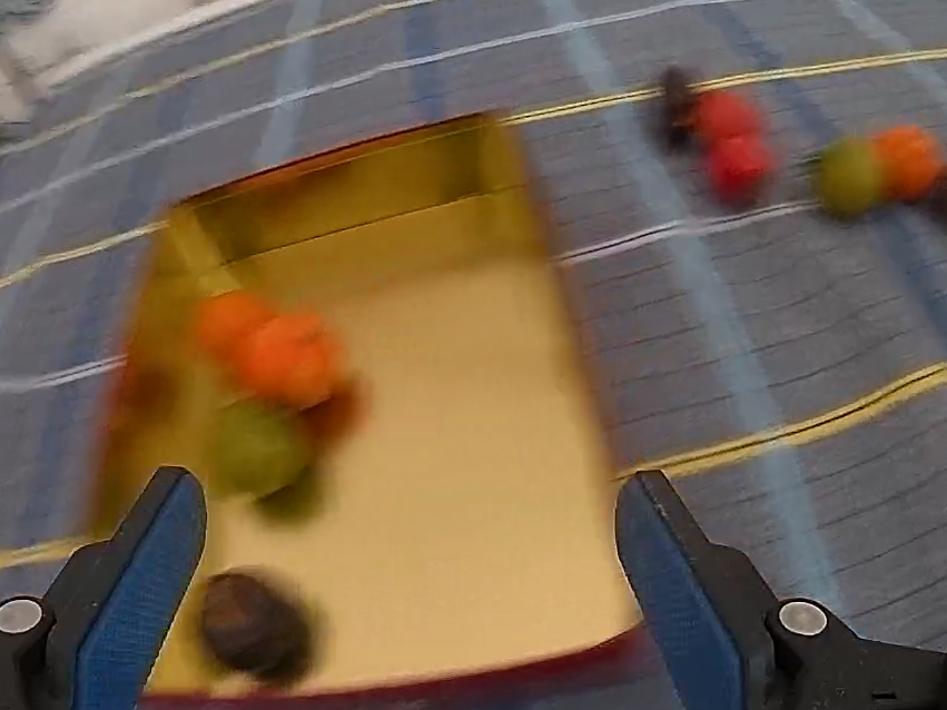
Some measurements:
Considering the gripper fingers open to 16 millimetres, is the green fruit at (258,443) too wide to fit between them? Reply YES or NO.
=> YES.
Please state whether the dark brown fruit at (252,623) is down or up from the green fruit at (258,443) in the image frame.
=> Down.
To get the dark brown fruit at (252,623) to the horizontal middle of the wrist-camera image, which way does it need to be moved sideways?
=> Right.
